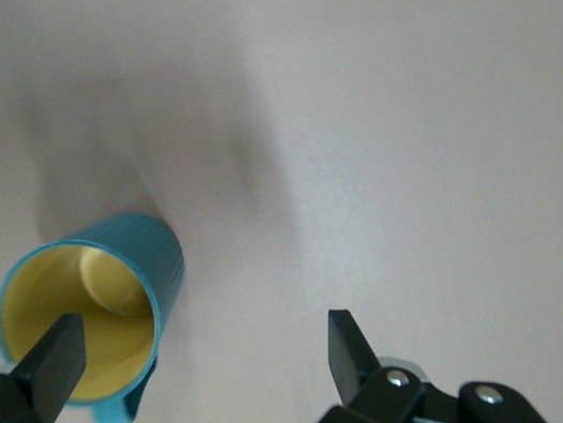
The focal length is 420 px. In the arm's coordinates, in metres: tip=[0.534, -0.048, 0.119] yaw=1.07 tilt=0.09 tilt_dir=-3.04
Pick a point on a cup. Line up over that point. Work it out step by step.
Cup: pixel (154, 253)
Spot straight below the gripper: (225, 246)
Gap right in the picture ≈ -0.036 m
Gap up in the picture ≈ 0.010 m
Picture right, in the arm's axes = (cos(yaw), sin(yaw)) = (cos(1.07), sin(1.07)) = (0.480, 0.877)
Picture up, in the arm's axes = (-sin(yaw), cos(yaw)) = (-0.877, 0.480)
Move = gap right × picture right + gap up × picture up = -0.036 × (0.480, 0.877) + 0.010 × (-0.877, 0.480) = (-0.026, -0.027) m
Target = tip + move = (0.534, -0.048) + (-0.026, -0.027) = (0.508, -0.075) m
Distance to move = √((-0.026)² + (-0.027)²) = 0.037 m
Already lined up (within 0.02 m)? 0.037 ≥ 0.02, so no
